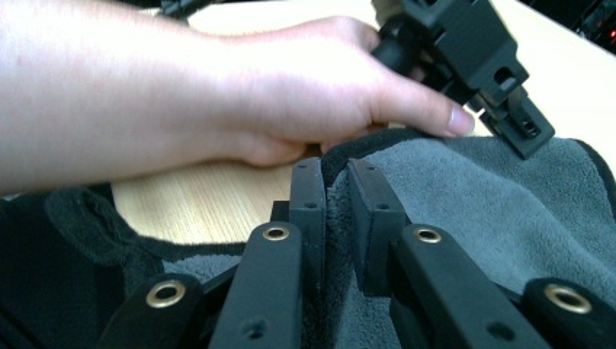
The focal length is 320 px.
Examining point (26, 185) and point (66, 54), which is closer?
point (66, 54)

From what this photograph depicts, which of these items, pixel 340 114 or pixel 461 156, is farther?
pixel 461 156

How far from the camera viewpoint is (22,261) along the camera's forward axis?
153 millimetres

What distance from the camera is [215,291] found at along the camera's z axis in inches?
2.52

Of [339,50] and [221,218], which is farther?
[221,218]

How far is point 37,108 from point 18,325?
0.10 meters

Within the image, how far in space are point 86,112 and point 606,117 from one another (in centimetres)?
44.1

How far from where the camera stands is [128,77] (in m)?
0.14

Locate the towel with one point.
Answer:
[480, 211]

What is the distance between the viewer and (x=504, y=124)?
7.48 inches

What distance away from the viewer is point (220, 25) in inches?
12.53

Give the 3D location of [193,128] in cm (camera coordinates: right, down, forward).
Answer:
(-5.7, -2.3, 15.8)

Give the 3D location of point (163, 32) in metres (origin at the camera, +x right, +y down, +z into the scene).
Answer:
(-0.065, -0.064, 0.141)

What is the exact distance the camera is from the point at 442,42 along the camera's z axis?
0.463 ft

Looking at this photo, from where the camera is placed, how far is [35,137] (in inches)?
5.20

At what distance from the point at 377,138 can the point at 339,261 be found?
8.7 cm

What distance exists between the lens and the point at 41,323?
14.1 cm

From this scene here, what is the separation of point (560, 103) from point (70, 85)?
40.8cm
